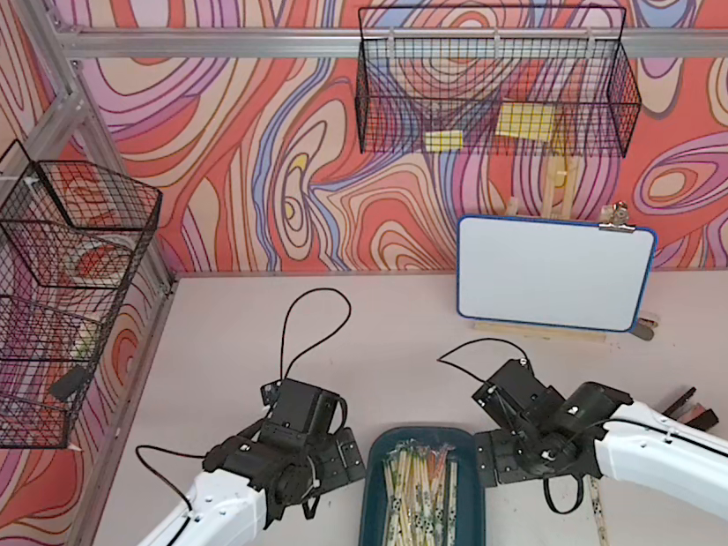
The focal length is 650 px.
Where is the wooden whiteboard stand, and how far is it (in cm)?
(558, 189), 93.6 cm
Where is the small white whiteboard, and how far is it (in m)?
(566, 273), 0.999 m
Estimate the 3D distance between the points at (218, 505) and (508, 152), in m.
0.764
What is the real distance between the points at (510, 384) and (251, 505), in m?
0.277
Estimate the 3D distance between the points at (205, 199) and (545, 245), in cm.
60.4
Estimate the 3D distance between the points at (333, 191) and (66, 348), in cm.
51.2
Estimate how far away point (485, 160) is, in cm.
109.1
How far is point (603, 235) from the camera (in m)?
0.958
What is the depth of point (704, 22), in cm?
91.5
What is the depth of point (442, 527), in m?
0.899
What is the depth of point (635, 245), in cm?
96.1
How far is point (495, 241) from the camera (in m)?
0.969
